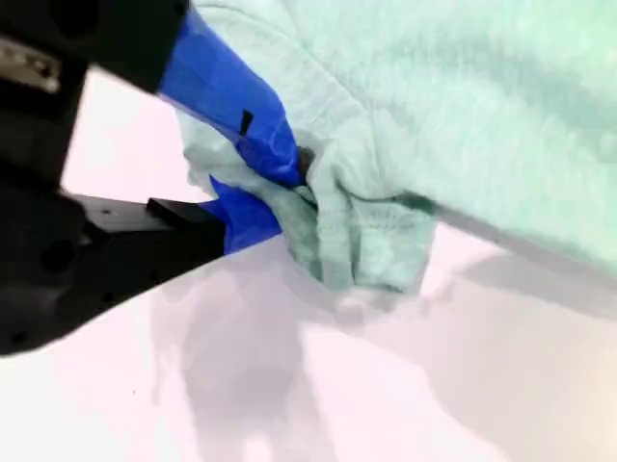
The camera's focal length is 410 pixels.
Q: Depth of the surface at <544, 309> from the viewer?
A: 0.081 m
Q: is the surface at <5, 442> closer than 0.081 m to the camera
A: Nope
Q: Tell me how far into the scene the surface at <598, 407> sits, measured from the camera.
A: 0.075 m
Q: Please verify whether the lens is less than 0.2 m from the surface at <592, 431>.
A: Yep
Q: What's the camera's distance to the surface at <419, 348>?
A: 0.095 m
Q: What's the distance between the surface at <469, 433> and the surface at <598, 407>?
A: 0.025 m
